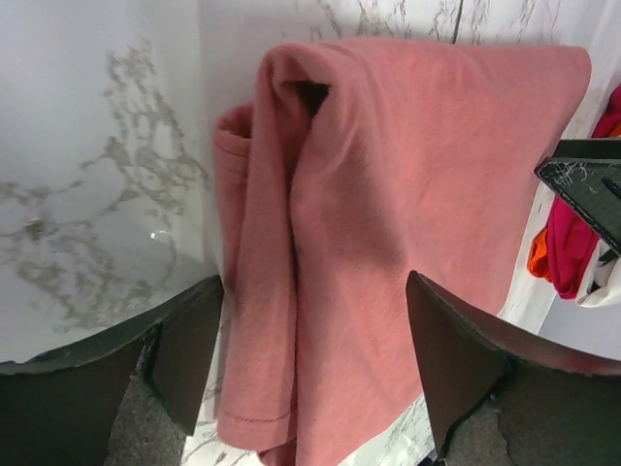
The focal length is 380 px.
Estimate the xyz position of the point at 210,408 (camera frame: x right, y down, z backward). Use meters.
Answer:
(-0.051, 0.083, -0.180)

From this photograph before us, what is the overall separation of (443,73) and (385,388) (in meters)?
0.16

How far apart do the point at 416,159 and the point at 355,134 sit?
0.06m

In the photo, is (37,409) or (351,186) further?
(351,186)

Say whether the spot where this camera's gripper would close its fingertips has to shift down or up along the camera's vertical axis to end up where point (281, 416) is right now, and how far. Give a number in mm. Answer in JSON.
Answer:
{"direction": "down", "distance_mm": 63}

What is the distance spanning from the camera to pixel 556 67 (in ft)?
0.77

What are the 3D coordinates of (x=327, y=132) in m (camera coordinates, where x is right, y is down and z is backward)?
(0.003, -0.031, -0.116)

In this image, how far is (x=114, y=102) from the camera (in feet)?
0.34

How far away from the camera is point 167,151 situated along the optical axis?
11.7cm

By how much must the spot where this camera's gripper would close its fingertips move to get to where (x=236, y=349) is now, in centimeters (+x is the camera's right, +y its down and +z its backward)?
(-3.0, 2.8, -0.3)

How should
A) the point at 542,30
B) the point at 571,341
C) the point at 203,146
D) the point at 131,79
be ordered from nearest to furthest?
the point at 131,79 → the point at 203,146 → the point at 542,30 → the point at 571,341

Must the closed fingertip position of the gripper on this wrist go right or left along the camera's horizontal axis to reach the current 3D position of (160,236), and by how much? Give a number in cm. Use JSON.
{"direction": "left", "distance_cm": 5.1}

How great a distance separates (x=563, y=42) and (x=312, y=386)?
291 mm

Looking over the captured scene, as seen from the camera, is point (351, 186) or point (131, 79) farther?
point (351, 186)

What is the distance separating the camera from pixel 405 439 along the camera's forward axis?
16.52 inches

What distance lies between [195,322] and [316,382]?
0.219 ft

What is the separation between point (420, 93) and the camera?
15.6cm

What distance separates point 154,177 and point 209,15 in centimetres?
5.0

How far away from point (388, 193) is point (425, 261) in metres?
0.07

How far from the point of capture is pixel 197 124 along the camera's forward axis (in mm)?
120

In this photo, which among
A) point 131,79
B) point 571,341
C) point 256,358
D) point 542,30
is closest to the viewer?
point 131,79

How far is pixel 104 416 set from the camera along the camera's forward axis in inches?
2.63

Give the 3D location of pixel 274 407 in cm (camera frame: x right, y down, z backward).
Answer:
(-1.8, 7.5, -16.5)

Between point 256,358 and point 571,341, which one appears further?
point 571,341

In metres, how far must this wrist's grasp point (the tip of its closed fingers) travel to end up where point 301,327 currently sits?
0.02

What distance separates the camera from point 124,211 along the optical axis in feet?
0.38

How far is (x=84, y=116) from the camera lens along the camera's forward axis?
99mm
